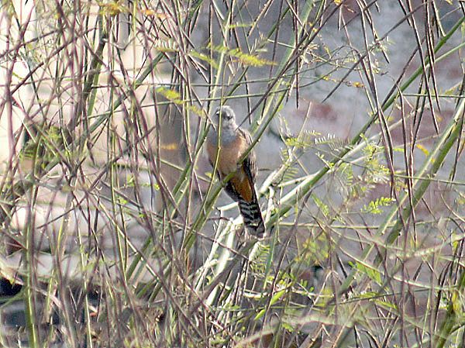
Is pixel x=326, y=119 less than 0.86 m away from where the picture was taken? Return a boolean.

False

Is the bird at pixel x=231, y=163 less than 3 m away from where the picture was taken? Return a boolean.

True

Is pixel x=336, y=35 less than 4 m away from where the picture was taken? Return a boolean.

True

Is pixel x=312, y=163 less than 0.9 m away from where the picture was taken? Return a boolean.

False

